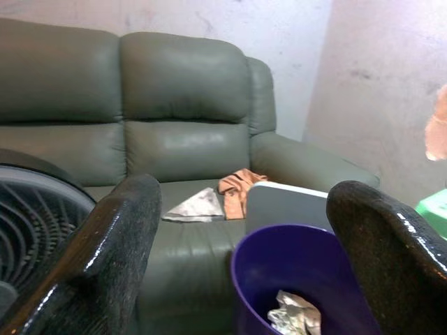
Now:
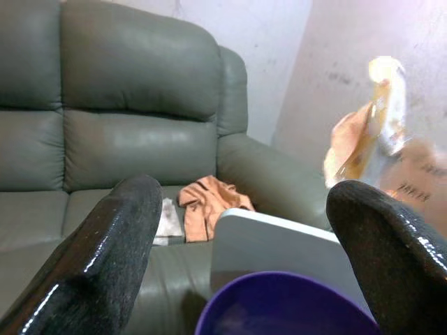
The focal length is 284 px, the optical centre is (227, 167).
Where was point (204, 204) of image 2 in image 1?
[240, 191]
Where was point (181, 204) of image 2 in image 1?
[220, 191]
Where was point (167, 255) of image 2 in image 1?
[212, 228]
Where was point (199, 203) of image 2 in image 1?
[236, 190]
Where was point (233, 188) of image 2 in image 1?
[265, 178]
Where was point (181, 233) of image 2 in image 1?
[222, 213]
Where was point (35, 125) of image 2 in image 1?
[105, 134]
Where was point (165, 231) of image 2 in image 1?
[208, 211]
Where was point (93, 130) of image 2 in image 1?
[148, 135]
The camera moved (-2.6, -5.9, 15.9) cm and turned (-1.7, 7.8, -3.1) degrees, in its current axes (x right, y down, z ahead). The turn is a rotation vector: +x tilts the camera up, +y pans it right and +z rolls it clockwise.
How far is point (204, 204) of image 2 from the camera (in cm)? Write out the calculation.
Match in image 1: (240, 191)
Lens distortion: small
Corrected for the turn = (240, 191) rotated by (1.7, -7.8, 3.1) degrees = (200, 182)
Disparity in y = 182 − 204 = -22 px
Pixels from centre = 182 − 167 = 15 px
Depth = (focal length × move down − pixels from centre × move ahead) ÷ disparity = (284 × (-5.9) − 15 × 15.9) ÷ (-22) = (-1675.6 − 238.5) ÷ (-22) = -1914.1 ÷ (-22) = 87.0 cm
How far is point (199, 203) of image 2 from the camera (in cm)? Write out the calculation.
Match in image 1: (236, 190)
Lens distortion: small
Corrected for the turn = (236, 190) rotated by (1.7, -7.8, 3.1) degrees = (196, 181)
Disparity in y = 181 − 203 = -22 px
Pixels from centre = 181 − 167 = 14 px
Depth = (focal length × move down − pixels from centre × move ahead) ÷ disparity = (284 × (-5.9) − 14 × 15.9) ÷ (-22) = (-1675.6 − 222.6) ÷ (-22) = -1898.2 ÷ (-22) = 86.3 cm
